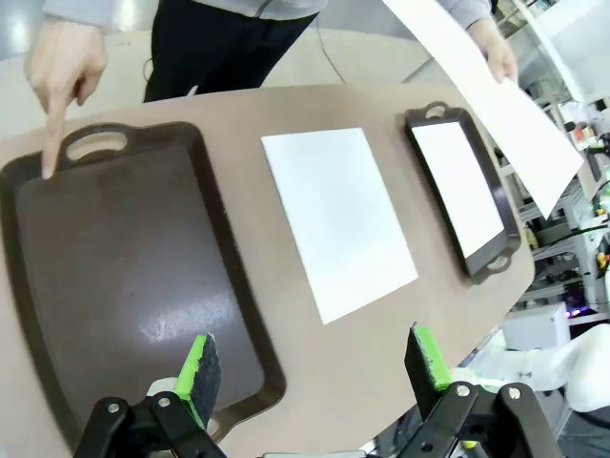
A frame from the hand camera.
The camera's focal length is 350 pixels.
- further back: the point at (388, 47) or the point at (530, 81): point at (530, 81)
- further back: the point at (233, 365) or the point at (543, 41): point at (543, 41)
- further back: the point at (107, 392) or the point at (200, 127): point at (200, 127)
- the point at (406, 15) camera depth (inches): 13.4
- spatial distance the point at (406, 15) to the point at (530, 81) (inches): 181.6
